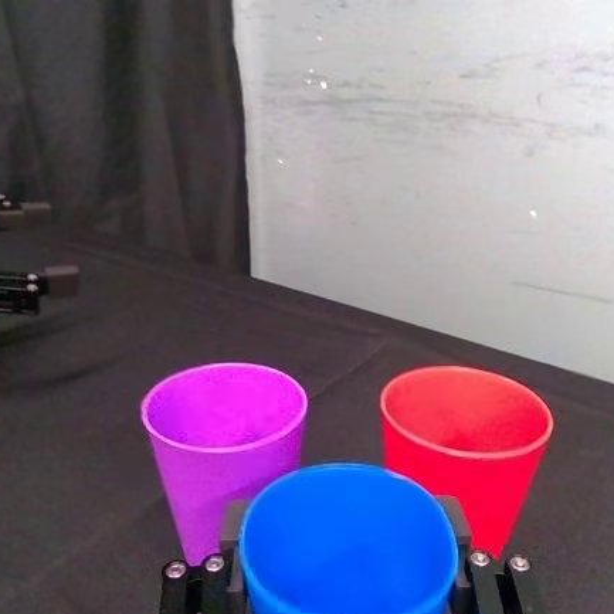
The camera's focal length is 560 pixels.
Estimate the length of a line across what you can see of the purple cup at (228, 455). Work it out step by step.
Real span ≈ 5.6 cm
Endpoints: (161, 476), (302, 432)
Span in the image = √((302 − 161)² + (476 − 432)²) = 148 px
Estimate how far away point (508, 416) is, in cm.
23.5
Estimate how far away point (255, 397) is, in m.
0.25
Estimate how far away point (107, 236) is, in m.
0.74
